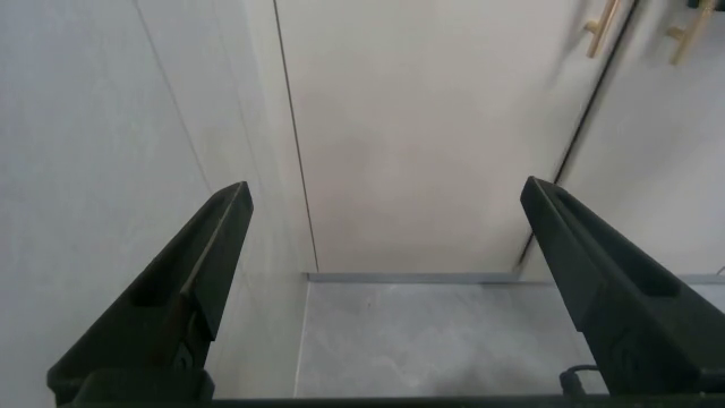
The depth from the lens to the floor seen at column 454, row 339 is 0.781 m.
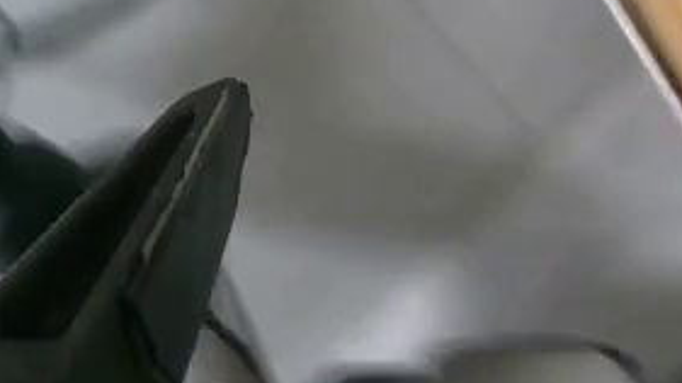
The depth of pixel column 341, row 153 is 0.848 m.
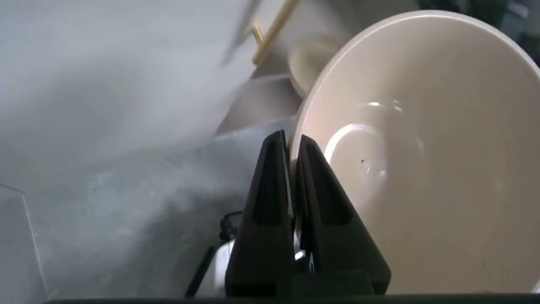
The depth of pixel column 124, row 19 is 0.220 m.
